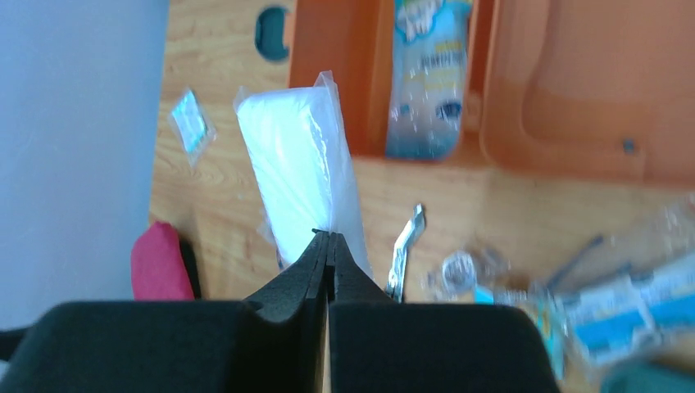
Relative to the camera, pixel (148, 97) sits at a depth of 718 mm.
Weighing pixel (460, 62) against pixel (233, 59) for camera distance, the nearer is pixel (460, 62).
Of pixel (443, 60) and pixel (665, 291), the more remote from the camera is pixel (443, 60).
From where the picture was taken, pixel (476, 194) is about 328 mm away.
